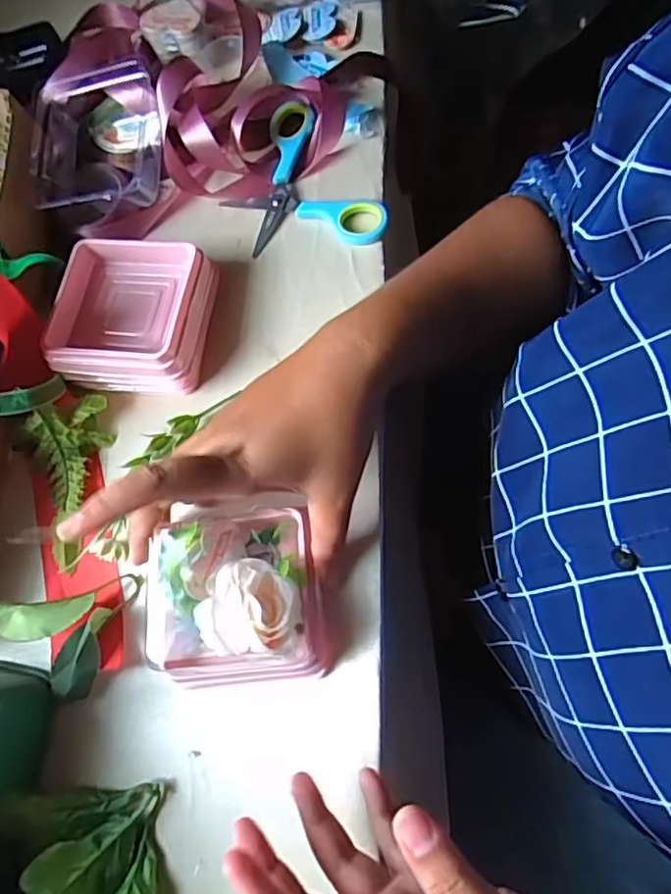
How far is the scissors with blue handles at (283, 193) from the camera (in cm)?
41.5
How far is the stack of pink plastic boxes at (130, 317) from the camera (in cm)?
38.9
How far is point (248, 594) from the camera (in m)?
0.299
